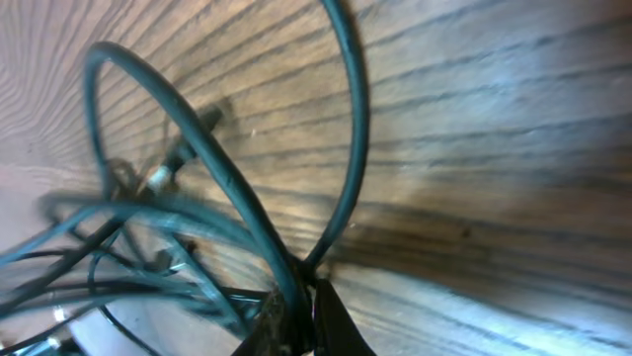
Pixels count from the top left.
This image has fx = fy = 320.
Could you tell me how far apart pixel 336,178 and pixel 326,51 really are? 1.4 inches.
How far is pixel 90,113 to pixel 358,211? 7.7 inches.
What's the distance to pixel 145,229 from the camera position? 8.2 inches.
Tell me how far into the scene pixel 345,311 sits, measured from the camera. 2.9 inches.
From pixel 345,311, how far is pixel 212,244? 4.1 inches.
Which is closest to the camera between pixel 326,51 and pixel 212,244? Pixel 326,51.
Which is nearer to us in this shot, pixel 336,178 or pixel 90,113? Pixel 336,178.
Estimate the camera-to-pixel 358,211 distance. 3.8 inches.
